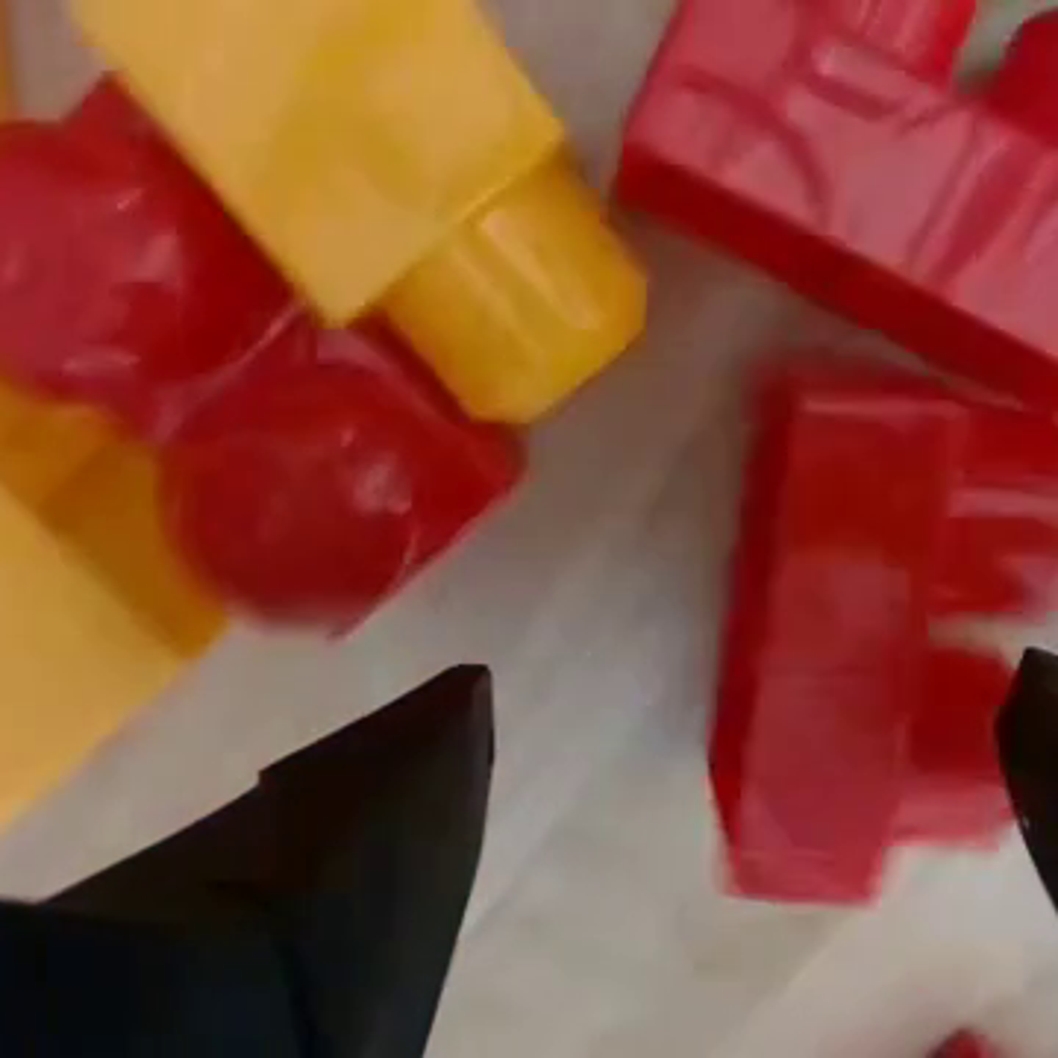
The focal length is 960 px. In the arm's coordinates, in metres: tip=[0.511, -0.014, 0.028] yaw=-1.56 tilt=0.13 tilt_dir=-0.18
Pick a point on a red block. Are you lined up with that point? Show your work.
Red block: pixel (977, 218)
Where the gripper would land: (741, 694)
Gap right in the picture: about 0.022 m
Gap up in the picture: about 0.052 m
Picture right, in the arm's axes = (cos(yaw), sin(yaw)) = (cos(-1.56), sin(-1.56)) = (0.011, -1.000)
Picture up, in the arm's axes = (-sin(yaw), cos(yaw)) = (1.000, 0.011)
Move = gap right * picture right + gap up * picture up = 0.022 * (0.011, -1.000) + 0.052 * (1.000, 0.011) = (0.052, -0.021) m
New position = tip + move = (0.511, -0.014) + (0.052, -0.021) = (0.563, -0.035) m
Distance to move = sqrt(0.052^2 + (-0.021)^2) = 0.056 m
Lined up (within 0.02 m)? 0.056 >= 0.02, so no
